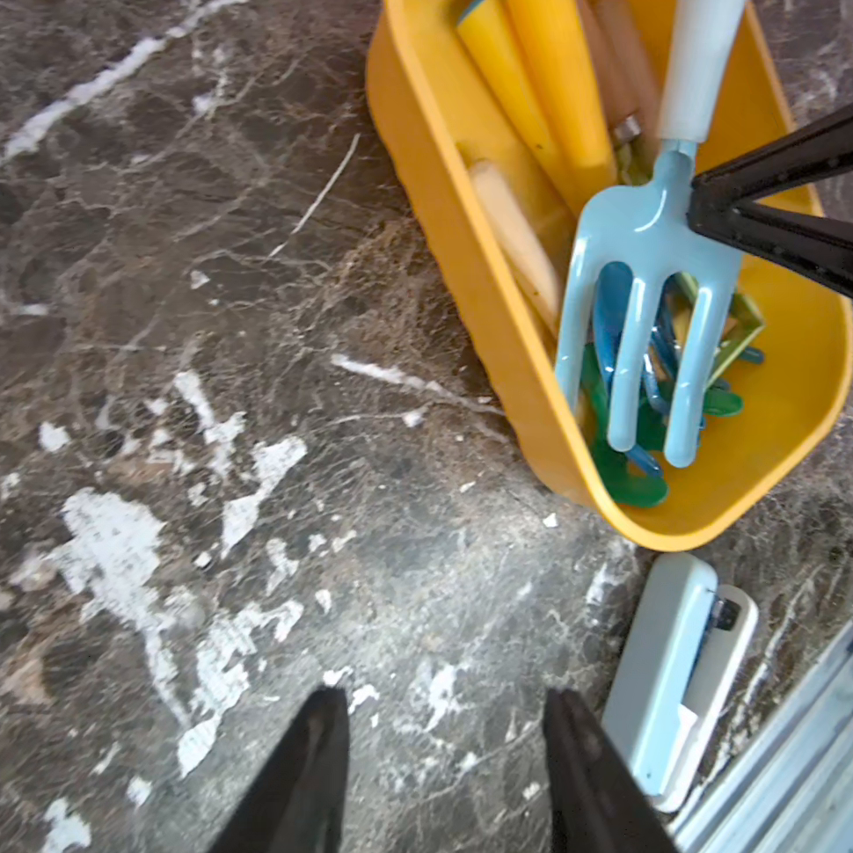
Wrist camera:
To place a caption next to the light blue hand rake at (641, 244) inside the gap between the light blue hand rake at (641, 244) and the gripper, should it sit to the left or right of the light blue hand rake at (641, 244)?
left

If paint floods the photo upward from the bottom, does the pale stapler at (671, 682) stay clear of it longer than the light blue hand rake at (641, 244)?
no

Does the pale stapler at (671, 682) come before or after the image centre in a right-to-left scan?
before

